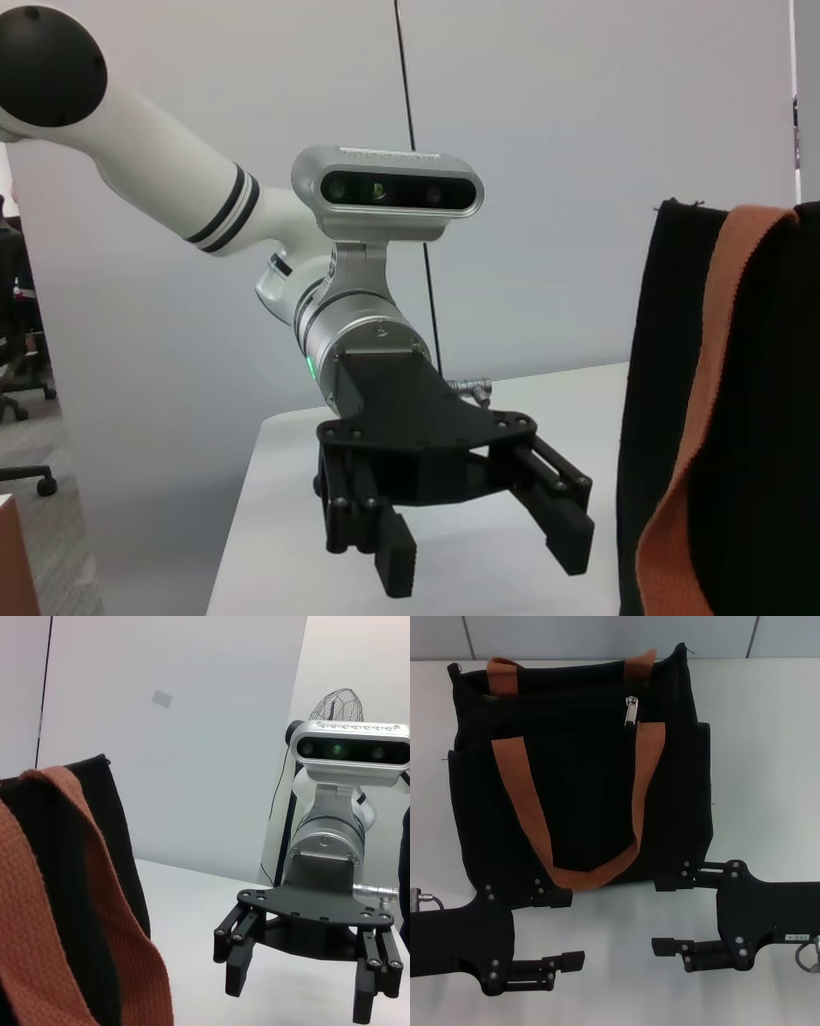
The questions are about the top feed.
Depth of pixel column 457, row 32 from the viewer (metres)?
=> 0.782 metres
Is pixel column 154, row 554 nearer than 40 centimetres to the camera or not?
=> No
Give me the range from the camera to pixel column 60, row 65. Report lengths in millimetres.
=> 415 millimetres
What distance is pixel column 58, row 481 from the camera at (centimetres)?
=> 248.9 centimetres
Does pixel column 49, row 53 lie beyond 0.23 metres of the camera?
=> Yes
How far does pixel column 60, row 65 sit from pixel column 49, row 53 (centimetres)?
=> 0.8 centimetres
